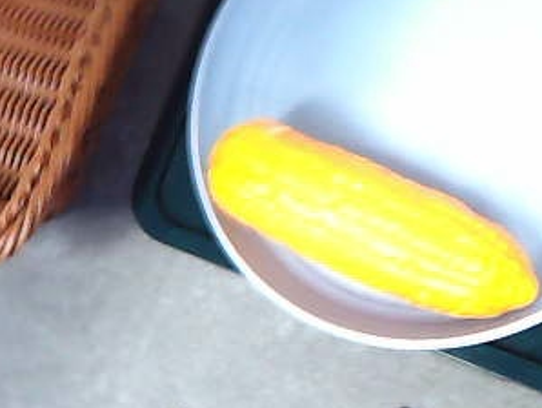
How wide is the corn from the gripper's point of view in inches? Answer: 1.6 inches.
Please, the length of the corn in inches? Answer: 5.3 inches.
